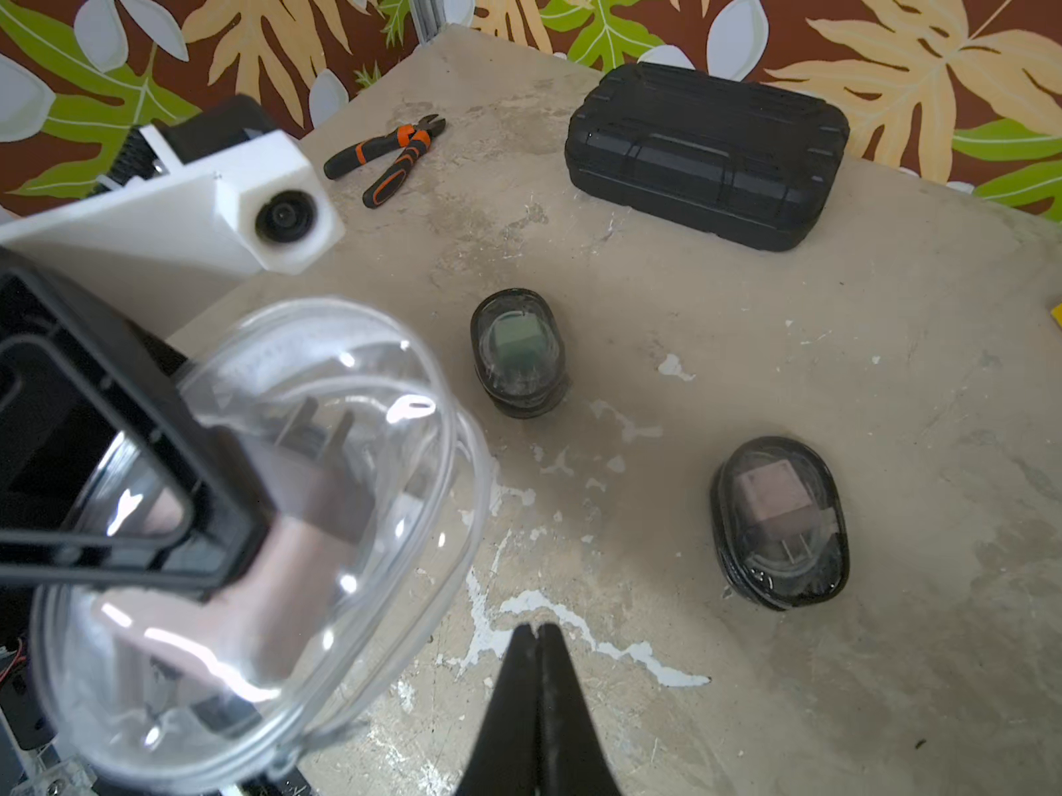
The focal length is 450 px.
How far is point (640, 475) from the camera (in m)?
0.348
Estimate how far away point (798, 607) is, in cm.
29.8
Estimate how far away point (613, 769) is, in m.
0.270
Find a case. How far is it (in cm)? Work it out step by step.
Position in the image: (719, 156)
Edge pixels: (580, 107), (830, 187)
Span in the image = sqrt((830 - 580)^2 + (187 - 107)^2) = 262 px
Actual span: about 24.0 cm
Distance = focal length * actual span / span in the image = 450 * 24.0 / 262 = 41.2 cm
